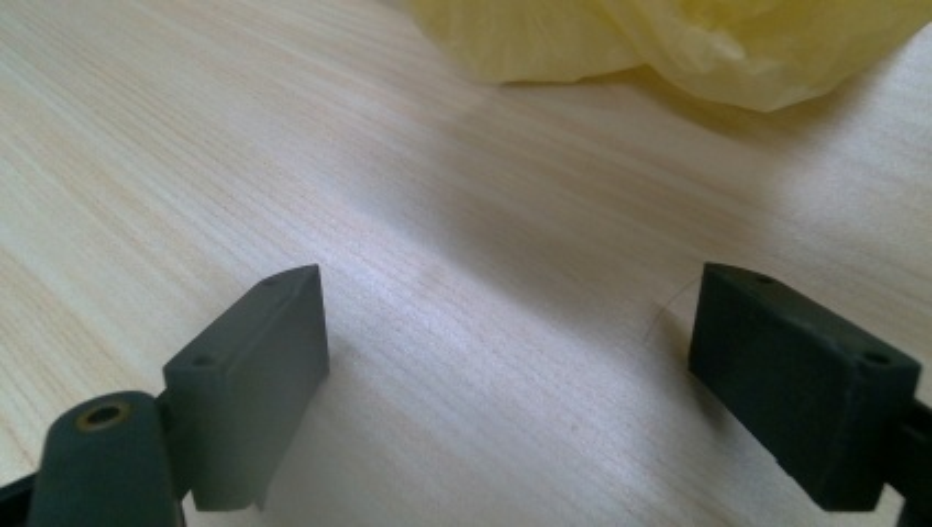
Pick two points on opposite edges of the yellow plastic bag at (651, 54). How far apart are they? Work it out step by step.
Physical span ≈ 12.2 cm
Opposite edges: (449, 54), (884, 54)
Apparent span = 884 − 449 = 435 px
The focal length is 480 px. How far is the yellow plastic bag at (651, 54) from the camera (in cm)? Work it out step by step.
Distance from the camera = focal length × physical span ÷ apparent span = 480 × 12.2 ÷ 435 = 13.5 cm
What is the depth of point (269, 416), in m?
0.069
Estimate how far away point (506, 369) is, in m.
0.103
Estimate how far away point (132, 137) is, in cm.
13.6
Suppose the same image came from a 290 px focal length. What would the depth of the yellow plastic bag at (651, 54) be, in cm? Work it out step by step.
Distance from the camera = focal length × physical span ÷ apparent span = 290 × 12.2 ÷ 435 = 8.1 cm
